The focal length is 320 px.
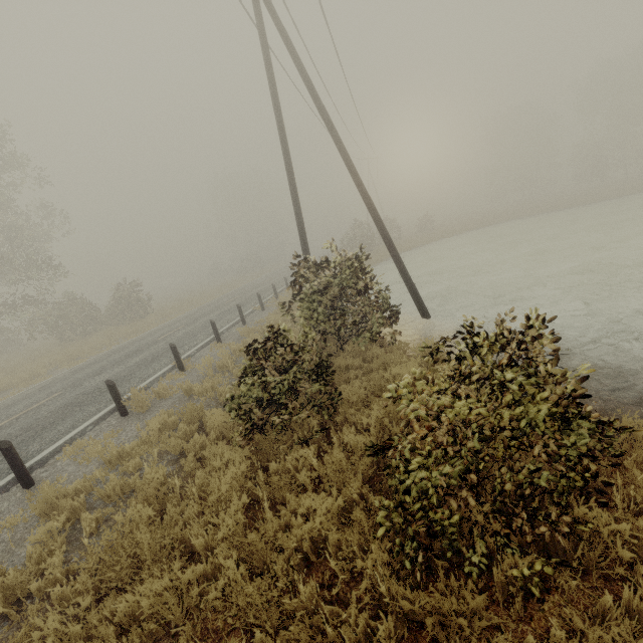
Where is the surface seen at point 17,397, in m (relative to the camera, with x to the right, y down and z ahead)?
(-11.69, 2.92, 12.37)

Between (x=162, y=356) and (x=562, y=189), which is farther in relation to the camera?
(x=562, y=189)

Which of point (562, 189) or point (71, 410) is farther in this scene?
point (562, 189)

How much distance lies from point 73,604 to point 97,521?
1.18m

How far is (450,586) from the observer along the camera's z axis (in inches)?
117

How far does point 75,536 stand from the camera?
475 cm

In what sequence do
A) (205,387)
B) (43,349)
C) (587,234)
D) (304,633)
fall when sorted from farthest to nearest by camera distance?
(43,349) → (587,234) → (205,387) → (304,633)

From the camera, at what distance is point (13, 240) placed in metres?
21.2

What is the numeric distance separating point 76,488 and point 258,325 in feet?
30.8

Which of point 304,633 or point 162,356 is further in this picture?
point 162,356

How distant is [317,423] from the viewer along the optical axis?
578 cm

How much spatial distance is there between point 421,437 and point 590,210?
33.8 metres

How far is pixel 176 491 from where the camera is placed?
16.5 ft

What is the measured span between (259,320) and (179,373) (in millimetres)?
5149

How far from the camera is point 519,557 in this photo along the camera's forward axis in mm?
3076

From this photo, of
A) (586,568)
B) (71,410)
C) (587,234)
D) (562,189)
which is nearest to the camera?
(586,568)

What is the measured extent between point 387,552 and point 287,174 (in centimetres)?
1029

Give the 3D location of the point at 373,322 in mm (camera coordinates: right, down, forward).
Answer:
(1254, 12, 7793)

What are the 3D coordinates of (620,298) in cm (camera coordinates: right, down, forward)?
(828, -63, 891)

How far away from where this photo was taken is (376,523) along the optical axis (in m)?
3.62

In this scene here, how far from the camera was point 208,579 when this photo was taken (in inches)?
146

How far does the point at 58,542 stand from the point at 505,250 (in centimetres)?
2266
